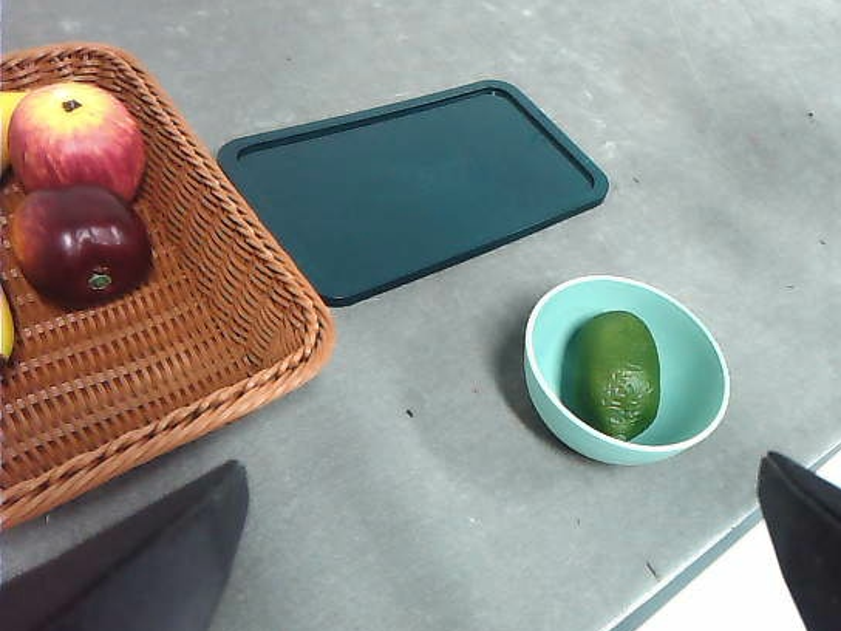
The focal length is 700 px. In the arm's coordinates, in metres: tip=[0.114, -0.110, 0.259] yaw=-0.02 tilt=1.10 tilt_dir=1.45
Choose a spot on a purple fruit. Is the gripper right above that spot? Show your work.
Purple fruit: pixel (82, 242)
Where the gripper would land: below the picture
Gap right in the picture ≈ -0.185 m
Gap up in the picture ≈ 0.202 m
Picture right, in the arm's axes = (cos(yaw), sin(yaw)) = (cos(-0.02), sin(-0.02)) = (1.000, -0.020)
Picture up, in the arm's axes = (-sin(yaw), cos(yaw)) = (0.020, 1.000)
Move = gap right * picture right + gap up * picture up = -0.185 * (1.000, -0.020) + 0.202 * (0.020, 1.000) = (-0.181, 0.206) m
Goal = tip + move = (0.114, -0.110) + (-0.181, 0.206) = (-0.067, 0.096) m
Distance to move = sqrt((-0.181)^2 + 0.206^2) = 0.274 m
Lined up (within 0.02 m)? 0.274 >= 0.02, so no
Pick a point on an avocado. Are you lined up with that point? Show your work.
Avocado: pixel (619, 373)
Where the gripper would land: below the picture
Gap right in the picture ≈ 0.101 m
Gap up in the picture ≈ 0.178 m
Picture right, in the arm's axes = (cos(yaw), sin(yaw)) = (cos(-0.02), sin(-0.02)) = (1.000, -0.020)
Picture up, in the arm's axes = (-sin(yaw), cos(yaw)) = (0.020, 1.000)
Move = gap right * picture right + gap up * picture up = 0.101 * (1.000, -0.020) + 0.178 * (0.020, 1.000) = (0.105, 0.176) m
Goal = tip + move = (0.114, -0.110) + (0.105, 0.176) = (0.219, 0.066) m
Distance to move = sqrt(0.105^2 + 0.176^2) = 0.205 m
Lined up (within 0.02 m)? 0.205 >= 0.02, so no
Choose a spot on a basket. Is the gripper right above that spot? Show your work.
Basket: pixel (203, 337)
Where the gripper would land: below the picture
Gap right in the picture ≈ -0.131 m
Gap up in the picture ≈ 0.191 m
Picture right, in the arm's axes = (cos(yaw), sin(yaw)) = (cos(-0.02), sin(-0.02)) = (1.000, -0.020)
Picture up, in the arm's axes = (-sin(yaw), cos(yaw)) = (0.020, 1.000)
Move = gap right * picture right + gap up * picture up = -0.131 * (1.000, -0.020) + 0.191 * (0.020, 1.000) = (-0.127, 0.194) m
Goal = tip + move = (0.114, -0.110) + (-0.127, 0.194) = (-0.013, 0.084) m
Distance to move = sqrt((-0.127)^2 + 0.194^2) = 0.232 m
Lined up (within 0.02 m)? 0.232 >= 0.02, so no
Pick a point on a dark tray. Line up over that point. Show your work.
Dark tray: pixel (410, 184)
Where the gripper would land: below the picture
Gap right in the picture ≈ -0.030 m
Gap up in the picture ≈ 0.353 m
Picture right, in the arm's axes = (cos(yaw), sin(yaw)) = (cos(-0.02), sin(-0.02)) = (1.000, -0.020)
Picture up, in the arm's axes = (-sin(yaw), cos(yaw)) = (0.020, 1.000)
Move = gap right * picture right + gap up * picture up = -0.030 * (1.000, -0.020) + 0.353 * (0.020, 1.000) = (-0.023, 0.354) m
Goal = tip + move = (0.114, -0.110) + (-0.023, 0.354) = (0.091, 0.244) m
Distance to move = sqrt((-0.023)^2 + 0.354^2) = 0.355 m
Lined up already (within 0.02 m)? 0.355 >= 0.02, so no
